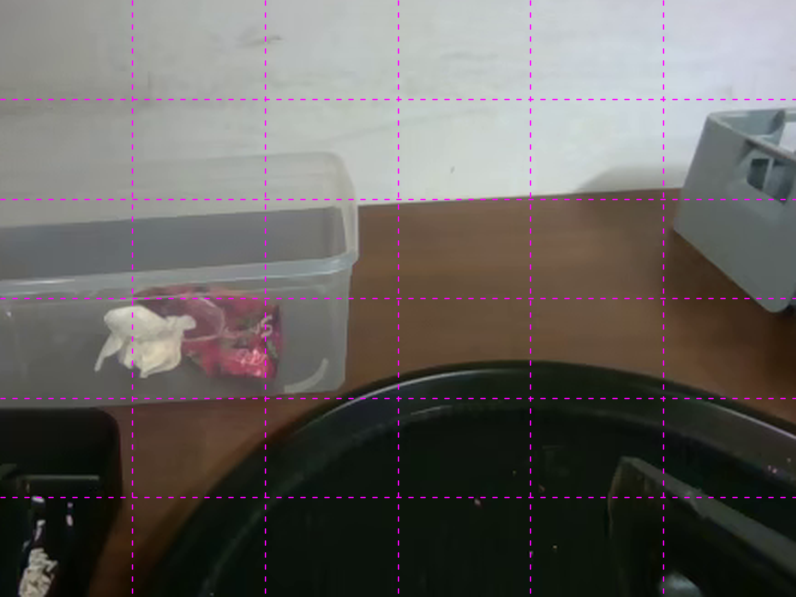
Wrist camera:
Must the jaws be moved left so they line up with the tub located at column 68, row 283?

yes

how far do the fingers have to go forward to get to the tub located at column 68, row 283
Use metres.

Still 0.206 metres.

